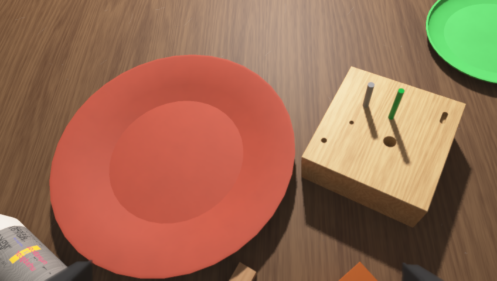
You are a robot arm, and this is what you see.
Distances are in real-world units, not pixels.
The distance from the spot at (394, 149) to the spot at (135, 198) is 25 cm.
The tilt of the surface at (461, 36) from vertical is 90°.
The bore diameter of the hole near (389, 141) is 1 cm.
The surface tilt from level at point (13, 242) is 35°.
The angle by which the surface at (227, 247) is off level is 22°.
